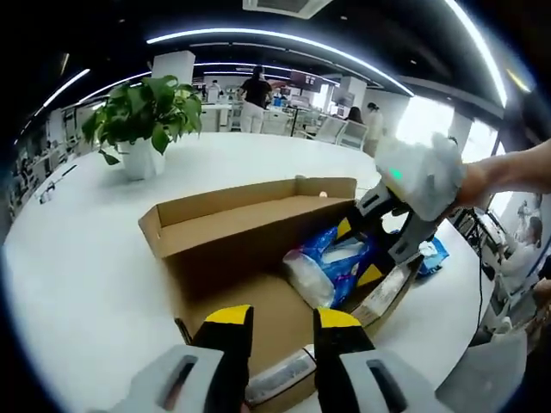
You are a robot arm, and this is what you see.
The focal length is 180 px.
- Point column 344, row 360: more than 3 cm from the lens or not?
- yes
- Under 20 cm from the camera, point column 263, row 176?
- no
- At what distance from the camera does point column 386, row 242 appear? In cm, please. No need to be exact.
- It's roughly 24 cm from the lens.
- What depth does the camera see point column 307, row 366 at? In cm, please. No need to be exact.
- Looks like 13 cm.
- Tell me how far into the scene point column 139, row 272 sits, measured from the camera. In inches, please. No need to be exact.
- 8 in from the camera.
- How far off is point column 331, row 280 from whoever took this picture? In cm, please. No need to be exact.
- 21 cm, roughly.
